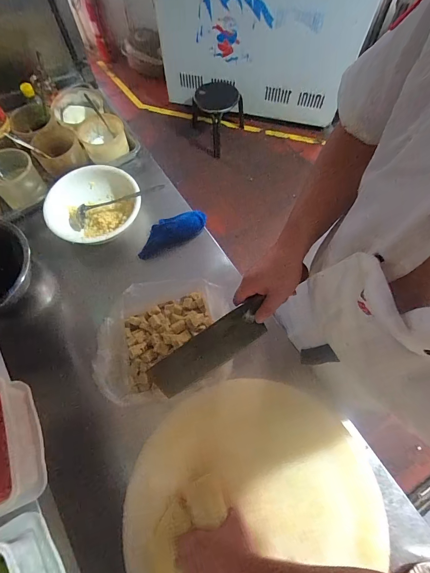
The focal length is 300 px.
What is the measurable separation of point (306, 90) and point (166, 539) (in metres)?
2.185

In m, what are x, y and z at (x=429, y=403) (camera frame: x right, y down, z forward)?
(0.221, 0.120, 0.312)

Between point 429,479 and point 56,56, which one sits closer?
point 56,56

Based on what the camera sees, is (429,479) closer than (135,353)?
No

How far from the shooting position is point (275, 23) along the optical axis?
5.294ft

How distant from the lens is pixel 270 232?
1.916 metres

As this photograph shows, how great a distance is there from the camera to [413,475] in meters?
1.305

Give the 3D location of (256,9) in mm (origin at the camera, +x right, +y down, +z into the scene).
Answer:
(213, -1415, 1548)

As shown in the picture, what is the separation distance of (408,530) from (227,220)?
1.607 meters

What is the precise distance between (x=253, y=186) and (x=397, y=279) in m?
1.729

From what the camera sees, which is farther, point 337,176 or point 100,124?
point 100,124

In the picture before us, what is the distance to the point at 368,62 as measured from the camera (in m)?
0.370

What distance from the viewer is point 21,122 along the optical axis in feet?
2.901

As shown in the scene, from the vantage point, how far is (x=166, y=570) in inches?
20.13

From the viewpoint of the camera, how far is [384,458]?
1.348 meters

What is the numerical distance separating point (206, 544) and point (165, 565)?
0.309 feet

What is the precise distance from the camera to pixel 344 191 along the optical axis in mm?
465

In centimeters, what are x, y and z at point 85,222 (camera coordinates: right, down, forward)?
(-37.0, -18.3, 86.7)

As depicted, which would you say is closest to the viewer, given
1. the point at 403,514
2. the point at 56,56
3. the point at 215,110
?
the point at 403,514

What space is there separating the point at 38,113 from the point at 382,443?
182.7 centimetres

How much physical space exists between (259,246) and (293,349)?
1209mm

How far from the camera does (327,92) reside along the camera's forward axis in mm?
1838

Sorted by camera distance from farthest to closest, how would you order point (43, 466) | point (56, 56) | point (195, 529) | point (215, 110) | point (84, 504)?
point (215, 110), point (56, 56), point (84, 504), point (195, 529), point (43, 466)
